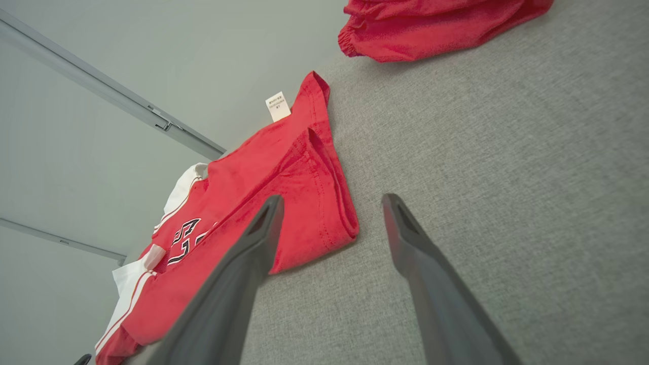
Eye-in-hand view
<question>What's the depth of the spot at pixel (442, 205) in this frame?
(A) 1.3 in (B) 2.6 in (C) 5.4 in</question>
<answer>(C) 5.4 in</answer>
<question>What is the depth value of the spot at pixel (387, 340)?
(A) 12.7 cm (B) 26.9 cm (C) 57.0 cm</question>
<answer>(A) 12.7 cm</answer>
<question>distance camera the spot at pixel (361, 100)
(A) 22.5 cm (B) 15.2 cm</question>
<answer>(A) 22.5 cm</answer>
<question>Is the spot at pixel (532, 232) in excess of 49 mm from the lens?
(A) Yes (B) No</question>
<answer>(A) Yes</answer>
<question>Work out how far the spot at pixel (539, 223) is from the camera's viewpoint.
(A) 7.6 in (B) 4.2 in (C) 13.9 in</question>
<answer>(B) 4.2 in</answer>
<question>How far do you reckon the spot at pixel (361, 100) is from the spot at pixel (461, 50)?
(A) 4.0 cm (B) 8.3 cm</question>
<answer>(B) 8.3 cm</answer>
